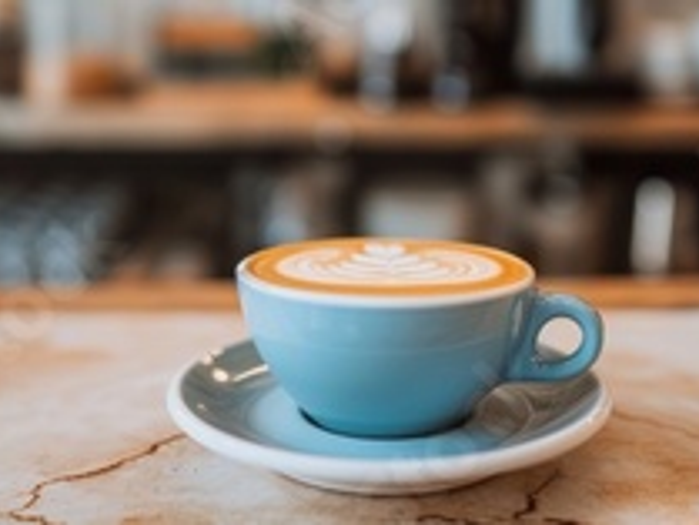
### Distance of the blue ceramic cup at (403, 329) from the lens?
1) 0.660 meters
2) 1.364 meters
1)

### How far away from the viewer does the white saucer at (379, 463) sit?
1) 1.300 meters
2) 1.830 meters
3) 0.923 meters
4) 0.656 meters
4)

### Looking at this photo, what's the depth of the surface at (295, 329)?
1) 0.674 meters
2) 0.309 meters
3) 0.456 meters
1)

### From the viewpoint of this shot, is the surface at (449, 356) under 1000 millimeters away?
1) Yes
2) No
1)

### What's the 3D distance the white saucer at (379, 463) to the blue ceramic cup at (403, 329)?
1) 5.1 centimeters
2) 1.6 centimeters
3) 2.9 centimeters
1)

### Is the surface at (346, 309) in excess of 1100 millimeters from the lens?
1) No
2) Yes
1)

